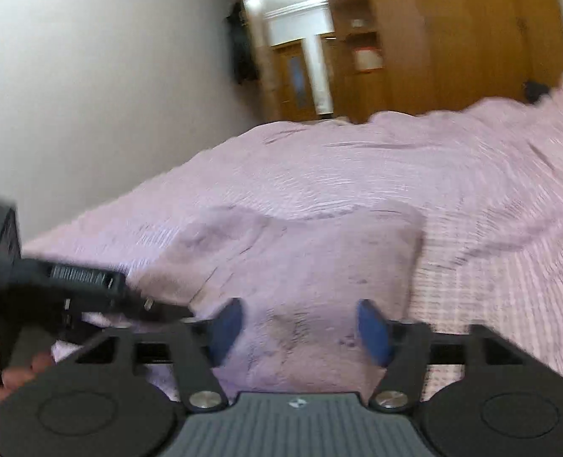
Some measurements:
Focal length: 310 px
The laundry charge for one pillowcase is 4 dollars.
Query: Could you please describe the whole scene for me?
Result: A pillow in a pale pinkish patterned fabric rests on a surface covered with similar cloth, with dark gripper parts in the foreground. Behind it are a pale wall and blurry brown wooden furniture or panelling.
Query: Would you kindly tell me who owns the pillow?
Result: I'm sorry, but the photo can't show who owns the pillow.
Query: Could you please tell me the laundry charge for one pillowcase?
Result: 4 dollars
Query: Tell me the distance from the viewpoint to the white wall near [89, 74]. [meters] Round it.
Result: 1.6 m
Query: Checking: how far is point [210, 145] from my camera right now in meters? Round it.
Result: 2.8 m
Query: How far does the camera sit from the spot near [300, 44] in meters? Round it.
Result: 6.0 m
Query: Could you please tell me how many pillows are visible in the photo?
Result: There is one pillow visible.
